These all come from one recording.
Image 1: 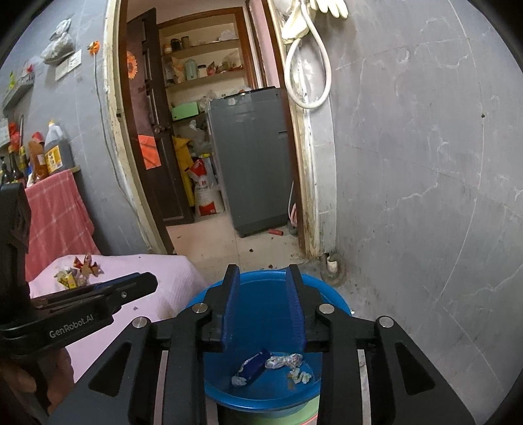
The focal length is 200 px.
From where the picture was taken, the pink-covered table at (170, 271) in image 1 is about 34 cm away.
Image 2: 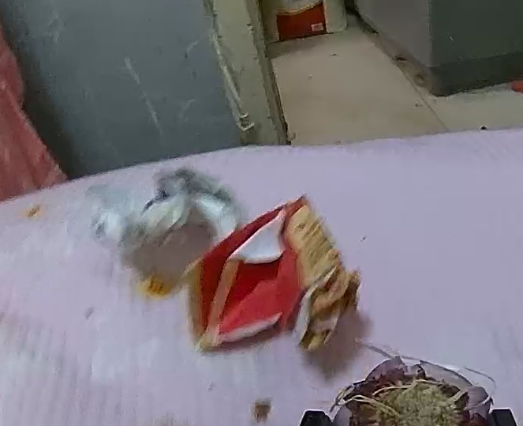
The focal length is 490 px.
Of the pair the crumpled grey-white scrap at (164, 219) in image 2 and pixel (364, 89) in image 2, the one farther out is pixel (364, 89) in image 2.
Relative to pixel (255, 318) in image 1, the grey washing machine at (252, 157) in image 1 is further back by 69 cm.
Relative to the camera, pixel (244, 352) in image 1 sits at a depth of 43 cm.
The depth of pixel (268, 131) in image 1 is 105 cm.
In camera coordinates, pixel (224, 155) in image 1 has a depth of 105 cm.
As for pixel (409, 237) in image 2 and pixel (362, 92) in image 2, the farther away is pixel (362, 92) in image 2.
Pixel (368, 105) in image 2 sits 109 cm from the camera.
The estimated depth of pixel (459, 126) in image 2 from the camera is 95 cm.
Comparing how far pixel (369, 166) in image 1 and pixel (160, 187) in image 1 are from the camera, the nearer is pixel (369, 166) in image 1.
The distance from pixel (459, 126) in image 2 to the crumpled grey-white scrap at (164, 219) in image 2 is 94 cm.
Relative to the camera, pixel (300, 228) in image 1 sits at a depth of 102 cm.
